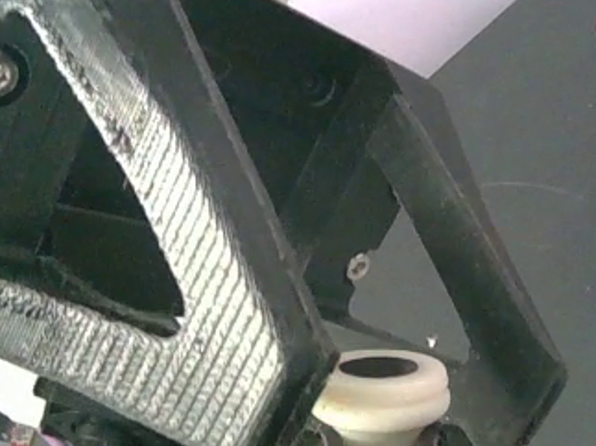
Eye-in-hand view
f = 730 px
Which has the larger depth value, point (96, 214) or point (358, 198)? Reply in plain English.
Of point (96, 214) and point (358, 198), the one farther from the camera is point (358, 198).

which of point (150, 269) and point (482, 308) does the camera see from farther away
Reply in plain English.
Out of point (150, 269) and point (482, 308), the one further from the camera is point (150, 269).

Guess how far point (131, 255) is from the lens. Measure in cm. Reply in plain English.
From where the picture was taken, point (131, 255) is about 13.4 cm away.

